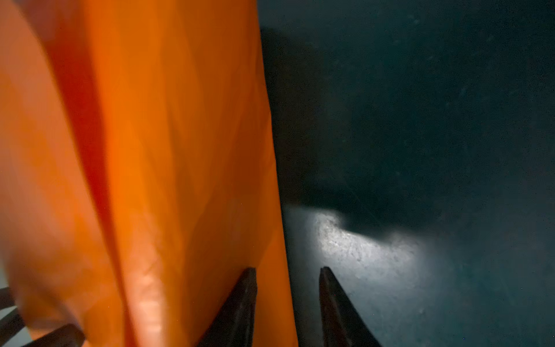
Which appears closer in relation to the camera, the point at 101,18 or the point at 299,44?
the point at 101,18

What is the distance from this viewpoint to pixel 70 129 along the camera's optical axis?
0.208ft

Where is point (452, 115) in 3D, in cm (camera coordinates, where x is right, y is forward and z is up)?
(7.6, 8.6, 2.3)

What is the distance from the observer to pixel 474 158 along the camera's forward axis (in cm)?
8.6

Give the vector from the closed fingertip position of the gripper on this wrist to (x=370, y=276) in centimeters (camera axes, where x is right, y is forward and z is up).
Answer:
(5.3, 2.1, -0.8)

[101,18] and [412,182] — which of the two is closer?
[101,18]

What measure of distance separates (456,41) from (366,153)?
0.180 feet

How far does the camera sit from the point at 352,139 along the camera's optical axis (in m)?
0.104

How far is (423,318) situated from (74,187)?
0.576ft

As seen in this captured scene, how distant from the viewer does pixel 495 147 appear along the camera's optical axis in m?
0.083

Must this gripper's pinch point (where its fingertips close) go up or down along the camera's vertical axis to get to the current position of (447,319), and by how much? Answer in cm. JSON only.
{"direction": "down", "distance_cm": 2.4}

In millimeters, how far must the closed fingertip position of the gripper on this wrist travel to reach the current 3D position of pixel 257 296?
24

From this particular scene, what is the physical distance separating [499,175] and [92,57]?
0.157 m

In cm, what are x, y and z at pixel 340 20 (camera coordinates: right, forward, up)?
(2.9, 9.5, 6.8)

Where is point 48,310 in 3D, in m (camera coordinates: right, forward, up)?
(-0.111, 0.093, -0.062)

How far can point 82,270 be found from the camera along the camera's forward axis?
87 millimetres

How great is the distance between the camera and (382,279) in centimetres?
11.4

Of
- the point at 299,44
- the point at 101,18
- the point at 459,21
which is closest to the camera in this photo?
the point at 101,18

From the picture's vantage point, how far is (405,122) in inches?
3.67

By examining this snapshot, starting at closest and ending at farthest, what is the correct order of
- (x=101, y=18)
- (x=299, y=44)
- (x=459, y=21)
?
(x=101, y=18) → (x=459, y=21) → (x=299, y=44)

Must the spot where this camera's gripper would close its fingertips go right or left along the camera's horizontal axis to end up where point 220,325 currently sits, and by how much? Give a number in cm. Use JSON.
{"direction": "left", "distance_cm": 2.1}

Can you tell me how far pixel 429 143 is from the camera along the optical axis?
0.091m

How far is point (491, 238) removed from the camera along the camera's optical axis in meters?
0.090

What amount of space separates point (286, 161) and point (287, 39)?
64mm

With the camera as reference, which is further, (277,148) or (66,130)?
(277,148)

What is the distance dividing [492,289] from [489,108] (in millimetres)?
81
